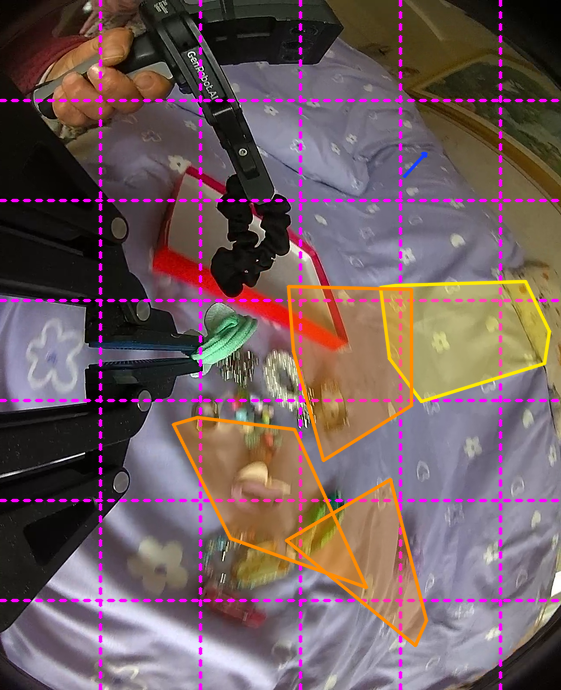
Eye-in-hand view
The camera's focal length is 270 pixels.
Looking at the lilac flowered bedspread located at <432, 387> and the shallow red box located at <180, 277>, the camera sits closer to the shallow red box.
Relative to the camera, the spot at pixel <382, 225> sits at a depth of 25.2 inches.
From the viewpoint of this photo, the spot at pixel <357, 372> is 15.4 inches away.
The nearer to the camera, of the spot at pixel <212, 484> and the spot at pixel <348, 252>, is the spot at pixel <212, 484>.
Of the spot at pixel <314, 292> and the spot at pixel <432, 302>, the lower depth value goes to the spot at pixel <314, 292>.
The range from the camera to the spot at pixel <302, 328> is 12.7 inches.
